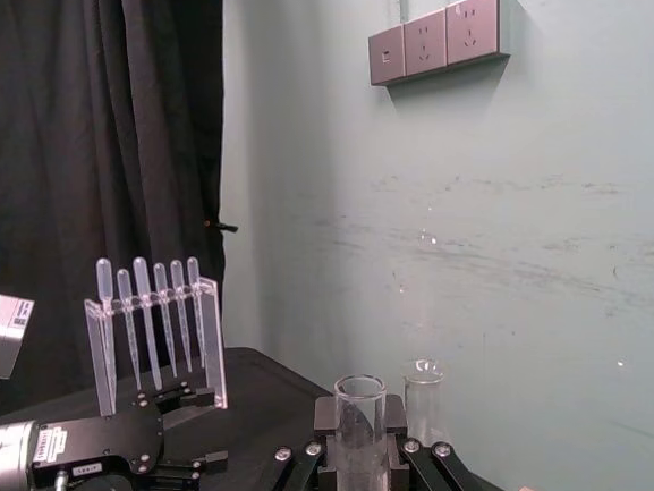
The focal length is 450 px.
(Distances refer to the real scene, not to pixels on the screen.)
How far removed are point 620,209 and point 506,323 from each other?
0.252 metres

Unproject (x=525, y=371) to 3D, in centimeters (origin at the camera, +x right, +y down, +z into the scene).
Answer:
(32.3, 20.5, 71.6)

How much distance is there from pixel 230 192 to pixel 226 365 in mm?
779

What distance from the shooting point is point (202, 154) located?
117.0 cm

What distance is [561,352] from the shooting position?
0.665 metres

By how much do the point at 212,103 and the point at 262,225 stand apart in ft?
1.195

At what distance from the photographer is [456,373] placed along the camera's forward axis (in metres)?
0.832

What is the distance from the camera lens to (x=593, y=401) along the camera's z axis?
2.086ft

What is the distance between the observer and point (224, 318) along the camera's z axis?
1.636 m

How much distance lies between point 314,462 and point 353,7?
94.9 cm

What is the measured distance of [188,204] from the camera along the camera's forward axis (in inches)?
37.84

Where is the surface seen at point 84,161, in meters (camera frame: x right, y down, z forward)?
(-0.556, -0.192, 1.025)

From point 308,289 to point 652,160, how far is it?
2.668ft

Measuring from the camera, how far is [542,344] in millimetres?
686

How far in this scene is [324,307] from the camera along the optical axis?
1140 mm

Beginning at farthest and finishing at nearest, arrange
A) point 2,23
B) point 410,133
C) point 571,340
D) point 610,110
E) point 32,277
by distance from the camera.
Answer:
1. point 32,277
2. point 2,23
3. point 410,133
4. point 571,340
5. point 610,110

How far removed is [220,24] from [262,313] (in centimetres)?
82.3

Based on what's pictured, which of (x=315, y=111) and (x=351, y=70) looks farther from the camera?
(x=315, y=111)

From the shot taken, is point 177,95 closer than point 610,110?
No

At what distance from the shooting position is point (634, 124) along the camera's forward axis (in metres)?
0.556

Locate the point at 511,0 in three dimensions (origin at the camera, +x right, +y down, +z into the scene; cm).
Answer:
(27.2, -36.0, 65.4)

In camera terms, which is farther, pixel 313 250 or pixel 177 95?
pixel 313 250

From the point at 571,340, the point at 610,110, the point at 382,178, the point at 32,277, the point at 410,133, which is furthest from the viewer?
the point at 32,277
